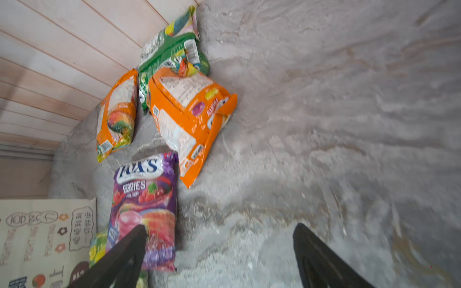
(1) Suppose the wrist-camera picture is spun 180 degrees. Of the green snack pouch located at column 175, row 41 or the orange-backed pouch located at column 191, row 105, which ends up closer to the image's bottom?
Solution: the green snack pouch
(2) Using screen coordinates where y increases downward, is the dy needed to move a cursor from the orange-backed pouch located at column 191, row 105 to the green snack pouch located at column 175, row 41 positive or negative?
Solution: negative
